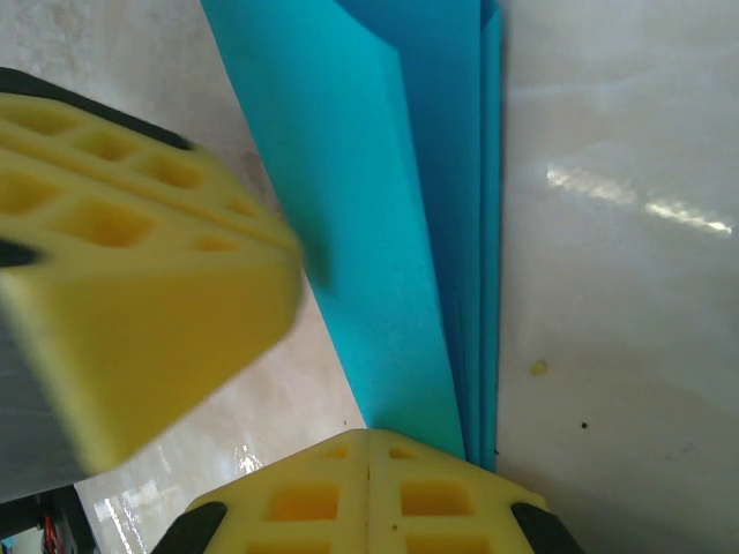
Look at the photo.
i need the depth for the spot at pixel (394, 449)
8.2 cm
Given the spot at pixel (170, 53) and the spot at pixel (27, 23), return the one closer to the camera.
the spot at pixel (170, 53)
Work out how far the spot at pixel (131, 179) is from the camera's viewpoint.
6.9 cm
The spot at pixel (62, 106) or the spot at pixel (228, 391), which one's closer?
the spot at pixel (62, 106)
